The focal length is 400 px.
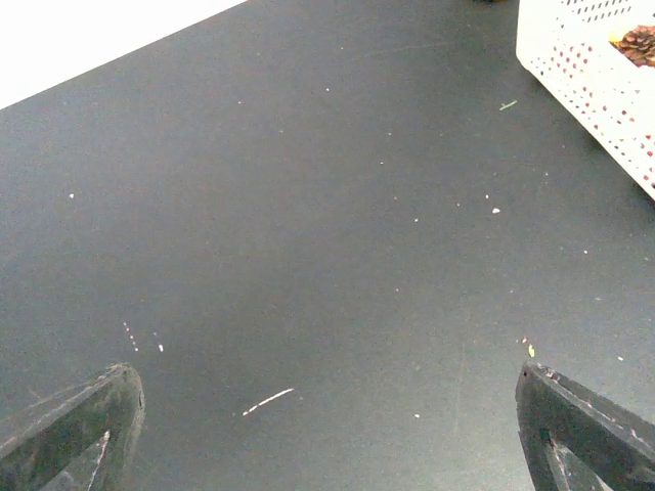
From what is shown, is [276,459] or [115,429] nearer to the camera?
[115,429]

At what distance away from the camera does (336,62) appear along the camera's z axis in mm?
511

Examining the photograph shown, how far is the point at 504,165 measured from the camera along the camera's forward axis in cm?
42.2

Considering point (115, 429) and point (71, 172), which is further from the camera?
point (71, 172)

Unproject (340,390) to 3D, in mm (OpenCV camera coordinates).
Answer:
(9, 112, 316)

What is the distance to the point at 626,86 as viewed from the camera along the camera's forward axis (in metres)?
0.356

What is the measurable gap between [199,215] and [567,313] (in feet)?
1.152

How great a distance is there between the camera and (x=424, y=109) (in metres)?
0.466

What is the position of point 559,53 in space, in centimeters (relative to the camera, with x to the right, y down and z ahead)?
(24.6, -20.8, 42.3)

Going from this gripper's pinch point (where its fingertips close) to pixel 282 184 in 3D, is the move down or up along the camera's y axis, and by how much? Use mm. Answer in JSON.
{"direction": "up", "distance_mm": 99}

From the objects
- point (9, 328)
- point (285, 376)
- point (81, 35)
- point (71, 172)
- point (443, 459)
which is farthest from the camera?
point (81, 35)

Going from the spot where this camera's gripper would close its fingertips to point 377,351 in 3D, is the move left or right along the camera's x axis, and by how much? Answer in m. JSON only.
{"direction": "right", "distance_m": 0.039}

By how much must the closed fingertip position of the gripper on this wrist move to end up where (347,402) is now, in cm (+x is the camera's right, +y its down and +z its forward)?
(1.4, 8.7, 21.6)

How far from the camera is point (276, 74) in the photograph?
50.3 centimetres

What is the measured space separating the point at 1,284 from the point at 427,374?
1.290 ft

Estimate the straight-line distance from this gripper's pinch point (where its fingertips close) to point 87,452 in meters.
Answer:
0.051

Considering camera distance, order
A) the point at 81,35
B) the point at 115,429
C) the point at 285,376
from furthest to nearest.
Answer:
the point at 81,35, the point at 285,376, the point at 115,429

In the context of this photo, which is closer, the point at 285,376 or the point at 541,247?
the point at 285,376

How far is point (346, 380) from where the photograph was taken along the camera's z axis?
0.320m

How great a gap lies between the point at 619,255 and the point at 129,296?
45.0cm

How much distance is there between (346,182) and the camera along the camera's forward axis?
1.366 feet

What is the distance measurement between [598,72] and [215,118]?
15.81 inches

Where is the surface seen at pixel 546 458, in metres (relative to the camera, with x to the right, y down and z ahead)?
(0.045, 0.044, 0.082)

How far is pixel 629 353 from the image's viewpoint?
0.323 metres

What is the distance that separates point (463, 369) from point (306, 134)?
29.2 centimetres

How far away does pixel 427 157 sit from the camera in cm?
43.0

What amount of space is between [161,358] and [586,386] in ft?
1.127
